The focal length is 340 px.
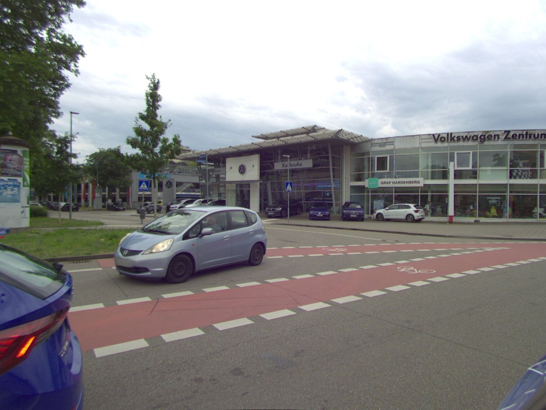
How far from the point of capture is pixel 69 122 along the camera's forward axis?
89.7 ft

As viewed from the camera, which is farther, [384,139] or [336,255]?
[384,139]

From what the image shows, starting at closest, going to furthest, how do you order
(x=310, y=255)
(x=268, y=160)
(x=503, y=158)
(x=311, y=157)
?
(x=310, y=255)
(x=503, y=158)
(x=268, y=160)
(x=311, y=157)

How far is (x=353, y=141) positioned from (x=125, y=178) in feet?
145

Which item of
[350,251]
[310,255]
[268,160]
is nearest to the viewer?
[310,255]

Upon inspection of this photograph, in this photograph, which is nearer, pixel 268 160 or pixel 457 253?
pixel 457 253

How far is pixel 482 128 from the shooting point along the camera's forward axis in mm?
27921

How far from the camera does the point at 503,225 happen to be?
23.7 metres

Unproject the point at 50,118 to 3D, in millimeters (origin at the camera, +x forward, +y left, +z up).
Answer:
(24869, 16570, 6169)

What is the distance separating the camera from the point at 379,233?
61.4 feet

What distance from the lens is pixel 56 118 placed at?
25.3 m

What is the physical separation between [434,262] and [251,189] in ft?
95.9

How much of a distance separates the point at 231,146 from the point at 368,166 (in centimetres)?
1444

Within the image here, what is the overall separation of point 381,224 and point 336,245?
12954 mm

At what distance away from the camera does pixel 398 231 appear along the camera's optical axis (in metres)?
20.0

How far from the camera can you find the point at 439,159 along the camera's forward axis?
3153 cm

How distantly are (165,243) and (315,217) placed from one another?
22.6 m

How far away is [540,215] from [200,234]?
3043 centimetres

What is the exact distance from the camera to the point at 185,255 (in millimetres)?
6681

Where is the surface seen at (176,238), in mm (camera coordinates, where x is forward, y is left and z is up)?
(6671, 1900, -638)

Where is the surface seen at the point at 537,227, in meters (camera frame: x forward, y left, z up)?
(22.58, -17.37, -1.39)

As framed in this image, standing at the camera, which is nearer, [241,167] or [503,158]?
[503,158]

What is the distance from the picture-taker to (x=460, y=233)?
61.5 ft
